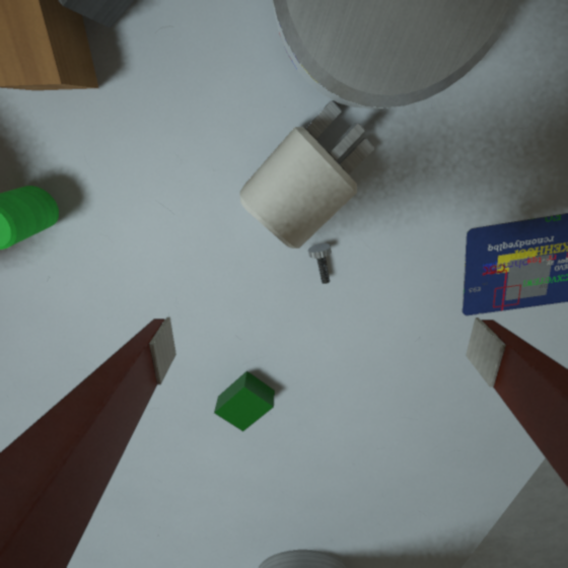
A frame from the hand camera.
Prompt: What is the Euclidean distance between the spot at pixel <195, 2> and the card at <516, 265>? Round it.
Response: 0.20 metres

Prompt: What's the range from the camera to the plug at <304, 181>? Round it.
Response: 0.14 metres

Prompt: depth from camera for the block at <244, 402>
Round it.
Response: 0.22 metres

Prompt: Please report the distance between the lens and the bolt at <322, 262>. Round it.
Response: 0.18 metres

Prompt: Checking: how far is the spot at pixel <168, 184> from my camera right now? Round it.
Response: 0.17 metres

